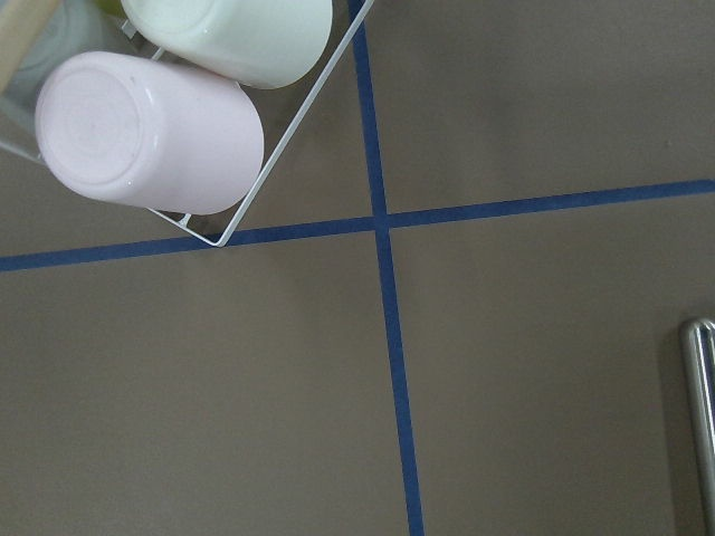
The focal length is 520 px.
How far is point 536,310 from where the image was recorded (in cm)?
36.1

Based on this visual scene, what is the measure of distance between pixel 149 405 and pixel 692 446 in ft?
1.24

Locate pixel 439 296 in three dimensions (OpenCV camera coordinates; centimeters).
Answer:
(5.7, 1.8, 36.1)

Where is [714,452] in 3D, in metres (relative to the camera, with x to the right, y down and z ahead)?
(0.247, 0.126, 0.357)

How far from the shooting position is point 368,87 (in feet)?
1.19

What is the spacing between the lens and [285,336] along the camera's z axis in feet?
1.18

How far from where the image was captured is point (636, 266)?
362mm

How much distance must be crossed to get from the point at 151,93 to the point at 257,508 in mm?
281

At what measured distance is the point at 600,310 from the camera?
36.2 cm

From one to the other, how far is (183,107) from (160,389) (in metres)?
0.22

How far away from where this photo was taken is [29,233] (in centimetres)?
36.0

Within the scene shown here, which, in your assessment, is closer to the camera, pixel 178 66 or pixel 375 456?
pixel 178 66

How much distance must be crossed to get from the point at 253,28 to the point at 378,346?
8.51 inches

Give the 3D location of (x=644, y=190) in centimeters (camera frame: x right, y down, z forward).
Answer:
(20.0, -5.7, 36.4)

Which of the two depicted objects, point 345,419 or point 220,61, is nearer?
point 220,61

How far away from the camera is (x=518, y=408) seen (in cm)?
36.0

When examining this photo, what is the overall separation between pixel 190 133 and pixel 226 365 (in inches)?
7.48

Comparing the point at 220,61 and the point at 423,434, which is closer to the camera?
the point at 220,61

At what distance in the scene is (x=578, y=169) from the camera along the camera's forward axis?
364 millimetres

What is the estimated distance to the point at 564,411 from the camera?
0.36 m

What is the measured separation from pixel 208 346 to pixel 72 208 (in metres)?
0.14
